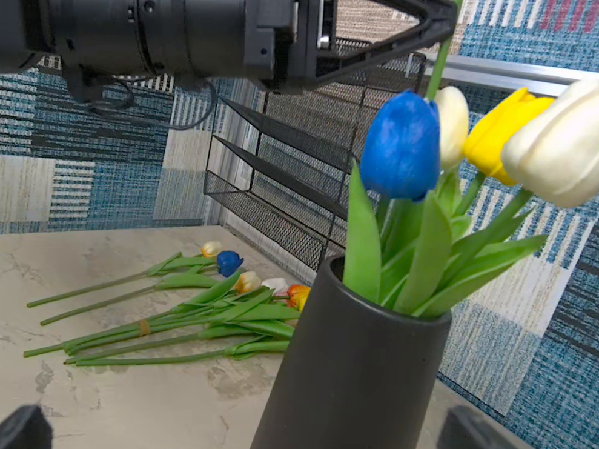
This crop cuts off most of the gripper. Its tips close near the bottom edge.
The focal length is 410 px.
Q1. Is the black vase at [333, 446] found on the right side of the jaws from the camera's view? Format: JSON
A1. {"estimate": true}

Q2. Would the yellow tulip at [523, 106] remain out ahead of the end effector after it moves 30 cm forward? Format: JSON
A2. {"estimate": false}

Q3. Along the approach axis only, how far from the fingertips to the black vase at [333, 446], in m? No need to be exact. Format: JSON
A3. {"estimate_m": 0.07}

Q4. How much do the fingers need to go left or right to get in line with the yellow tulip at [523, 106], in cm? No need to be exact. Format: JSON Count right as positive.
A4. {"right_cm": 14}

